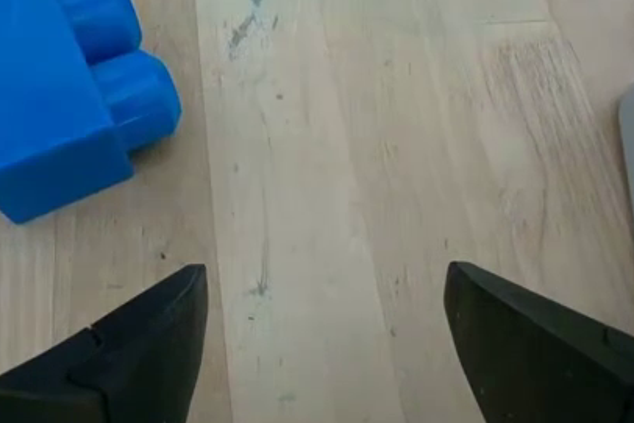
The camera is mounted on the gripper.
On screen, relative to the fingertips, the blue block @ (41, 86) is higher.
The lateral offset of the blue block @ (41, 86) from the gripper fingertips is 0.07 m left.
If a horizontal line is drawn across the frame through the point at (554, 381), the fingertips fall above it.
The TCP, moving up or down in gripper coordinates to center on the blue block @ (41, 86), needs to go 0.04 m up.
